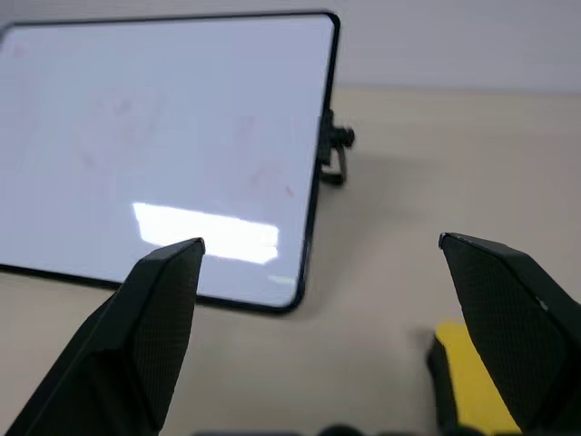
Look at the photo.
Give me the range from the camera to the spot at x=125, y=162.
0.237 m.
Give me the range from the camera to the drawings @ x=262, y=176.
0.219 m.
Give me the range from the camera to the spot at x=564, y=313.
0.062 m.
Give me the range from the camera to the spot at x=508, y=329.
0.072 m.
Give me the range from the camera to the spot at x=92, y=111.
0.253 m.
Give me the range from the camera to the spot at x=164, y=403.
0.072 m.
